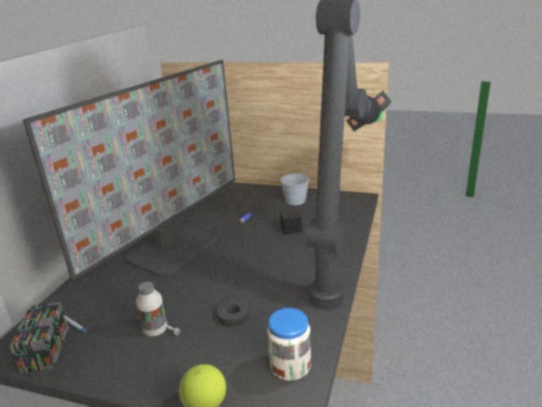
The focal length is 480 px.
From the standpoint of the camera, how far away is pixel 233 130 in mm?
1641

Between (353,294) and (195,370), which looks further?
(353,294)

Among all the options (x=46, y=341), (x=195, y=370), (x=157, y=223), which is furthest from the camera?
(x=157, y=223)

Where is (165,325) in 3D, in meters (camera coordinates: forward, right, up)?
(1.051, -0.231, -0.266)

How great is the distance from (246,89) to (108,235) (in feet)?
2.247

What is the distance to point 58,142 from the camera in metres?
0.979

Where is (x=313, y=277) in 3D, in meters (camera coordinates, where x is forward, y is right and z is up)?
(1.191, 0.106, -0.184)

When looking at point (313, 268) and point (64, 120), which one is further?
point (313, 268)

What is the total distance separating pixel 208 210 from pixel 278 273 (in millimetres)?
425

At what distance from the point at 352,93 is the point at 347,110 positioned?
0.040m

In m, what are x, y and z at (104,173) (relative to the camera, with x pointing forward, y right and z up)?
(1.092, -0.379, 0.068)

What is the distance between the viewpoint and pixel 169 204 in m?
1.293

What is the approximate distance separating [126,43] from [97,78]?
0.188 meters

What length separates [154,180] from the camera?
1.227m

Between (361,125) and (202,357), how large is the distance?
673 millimetres

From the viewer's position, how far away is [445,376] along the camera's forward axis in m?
1.991

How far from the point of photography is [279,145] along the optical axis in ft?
5.295

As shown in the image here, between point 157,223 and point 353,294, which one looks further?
point 157,223

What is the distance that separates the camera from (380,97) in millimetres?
1182

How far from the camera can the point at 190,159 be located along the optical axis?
1327mm

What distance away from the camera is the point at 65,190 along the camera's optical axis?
101.7 cm

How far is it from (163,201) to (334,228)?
1.632ft

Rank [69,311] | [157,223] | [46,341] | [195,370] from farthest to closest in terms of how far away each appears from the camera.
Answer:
[157,223]
[69,311]
[46,341]
[195,370]
